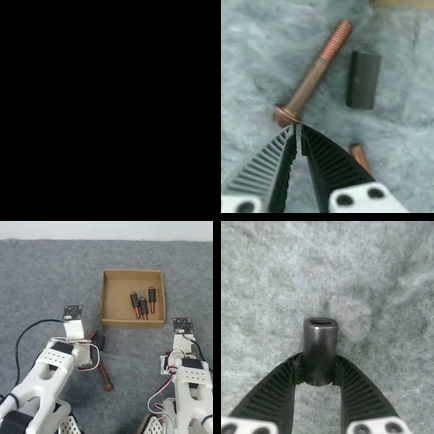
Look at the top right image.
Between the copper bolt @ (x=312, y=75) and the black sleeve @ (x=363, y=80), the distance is 3.3 cm.
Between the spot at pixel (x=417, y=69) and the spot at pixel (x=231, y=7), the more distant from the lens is the spot at pixel (x=417, y=69).
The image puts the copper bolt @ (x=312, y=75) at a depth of 12.9 cm.
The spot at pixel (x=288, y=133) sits 11.4 cm from the camera.
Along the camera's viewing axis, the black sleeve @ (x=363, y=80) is 13.0 cm out.
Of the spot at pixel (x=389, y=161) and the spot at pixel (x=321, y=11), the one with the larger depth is the spot at pixel (x=389, y=161).
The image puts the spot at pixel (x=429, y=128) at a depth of 15.4 cm.
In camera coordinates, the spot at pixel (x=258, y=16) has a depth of 12.6 cm.
